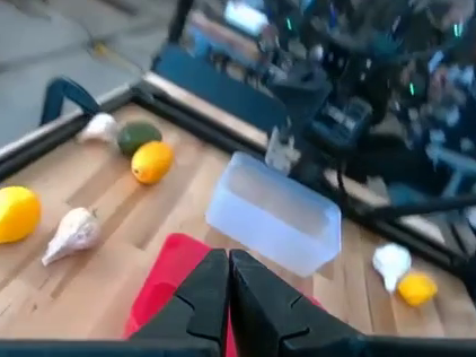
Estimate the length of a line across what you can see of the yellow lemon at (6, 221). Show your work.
True size ≈ 5.3 cm
Opposite edges: (6, 188), (6, 242)
Size in pixels = 242 − 188 = 54 px
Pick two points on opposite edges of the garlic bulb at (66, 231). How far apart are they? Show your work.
True size ≈ 3.5 cm
Opposite edges: (61, 220), (74, 251)
Size in pixels = √((74 − 61)² + (251 − 220)²) = 34 px
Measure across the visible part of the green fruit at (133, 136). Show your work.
True size ≈ 6.2 cm
Opposite edges: (119, 145), (153, 126)
Size in pixels = √((153 − 119)² + (145 − 126)²) = 39 px
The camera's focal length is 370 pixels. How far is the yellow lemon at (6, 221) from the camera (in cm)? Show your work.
Distance from the camera = focal length × true size / size in pixels = 370 × 5.3 / 54 = 36.3 cm
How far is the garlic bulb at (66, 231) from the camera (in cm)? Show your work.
Distance from the camera = focal length × true size / size in pixels = 370 × 3.5 / 34 = 38.1 cm
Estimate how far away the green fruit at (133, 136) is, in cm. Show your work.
Distance from the camera = focal length × true size / size in pixels = 370 × 6.2 / 39 = 58.8 cm
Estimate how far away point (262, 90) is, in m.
1.534
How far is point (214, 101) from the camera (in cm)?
163.5
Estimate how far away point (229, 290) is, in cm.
8.2
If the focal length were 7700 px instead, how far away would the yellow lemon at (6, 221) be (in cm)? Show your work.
Distance from the camera = focal length × true size / size in pixels = 7700 × 5.3 / 54 = 755.7 cm
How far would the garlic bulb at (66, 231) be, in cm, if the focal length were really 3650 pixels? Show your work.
Distance from the camera = focal length × true size / size in pixels = 3650 × 3.5 / 34 = 375.7 cm
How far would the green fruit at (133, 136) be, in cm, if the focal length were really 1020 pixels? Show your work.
Distance from the camera = focal length × true size / size in pixels = 1020 × 6.2 / 39 = 162.2 cm
